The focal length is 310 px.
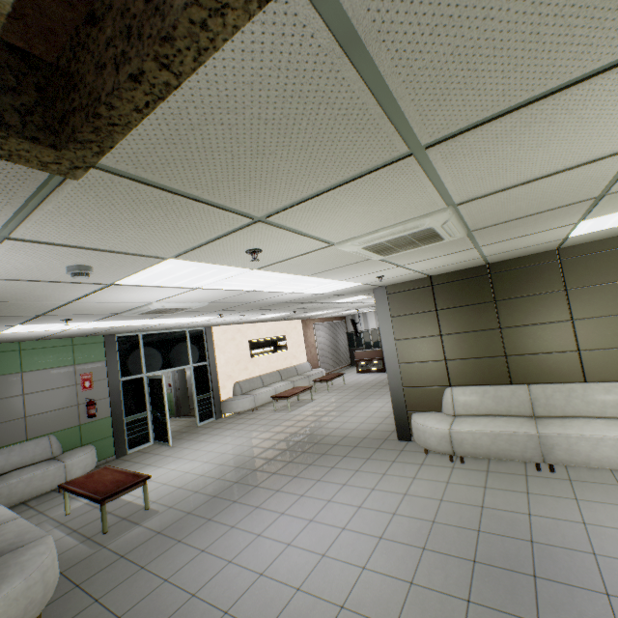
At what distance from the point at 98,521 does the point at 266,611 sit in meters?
3.75

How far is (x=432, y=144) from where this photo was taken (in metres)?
1.43

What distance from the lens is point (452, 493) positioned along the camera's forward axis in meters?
4.34

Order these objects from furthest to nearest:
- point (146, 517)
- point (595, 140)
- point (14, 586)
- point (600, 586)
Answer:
point (146, 517), point (14, 586), point (600, 586), point (595, 140)

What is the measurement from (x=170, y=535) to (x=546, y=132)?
5.83 metres

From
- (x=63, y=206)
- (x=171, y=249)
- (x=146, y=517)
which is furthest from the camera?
(x=146, y=517)

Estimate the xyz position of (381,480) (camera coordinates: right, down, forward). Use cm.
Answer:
(118, 278, 500)

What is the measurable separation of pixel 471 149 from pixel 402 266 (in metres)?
3.22

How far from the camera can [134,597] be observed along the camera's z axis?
332cm

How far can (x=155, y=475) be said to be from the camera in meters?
6.62

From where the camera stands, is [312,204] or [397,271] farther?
[397,271]

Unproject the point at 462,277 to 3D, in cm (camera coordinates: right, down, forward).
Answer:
(290, -59, 586)

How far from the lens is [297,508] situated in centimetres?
456

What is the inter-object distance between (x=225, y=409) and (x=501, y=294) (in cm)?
926

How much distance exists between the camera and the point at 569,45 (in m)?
0.97

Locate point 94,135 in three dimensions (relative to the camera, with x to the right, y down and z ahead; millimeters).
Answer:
(-645, -520, 927)

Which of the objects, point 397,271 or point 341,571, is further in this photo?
point 397,271

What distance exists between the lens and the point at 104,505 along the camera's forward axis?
4699 mm

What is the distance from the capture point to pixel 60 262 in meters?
2.22

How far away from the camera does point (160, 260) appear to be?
253 centimetres

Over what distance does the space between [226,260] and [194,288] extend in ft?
4.40

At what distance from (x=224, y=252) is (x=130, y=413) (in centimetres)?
822

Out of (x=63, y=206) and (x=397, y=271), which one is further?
(x=397, y=271)
